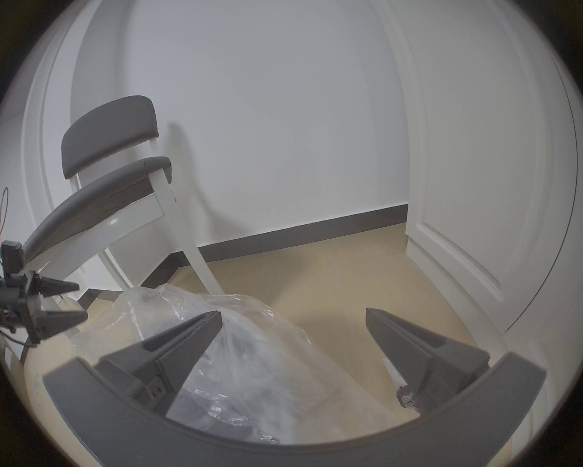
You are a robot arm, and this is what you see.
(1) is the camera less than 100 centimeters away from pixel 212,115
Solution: Yes.
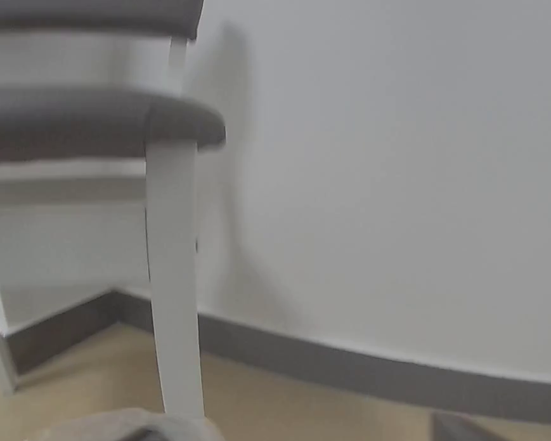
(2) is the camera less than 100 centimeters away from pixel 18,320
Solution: Yes.
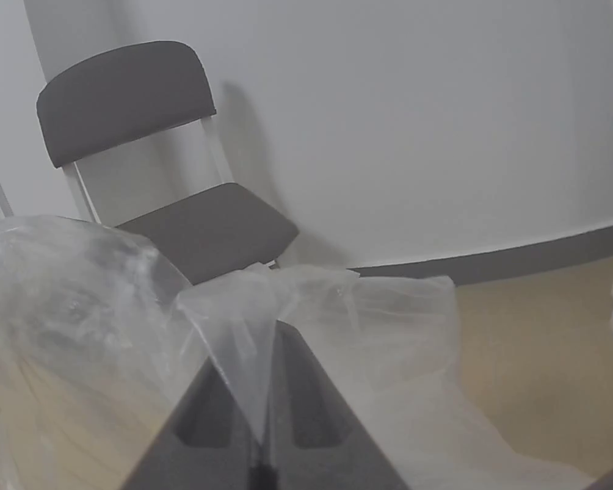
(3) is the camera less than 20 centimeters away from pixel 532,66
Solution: No.
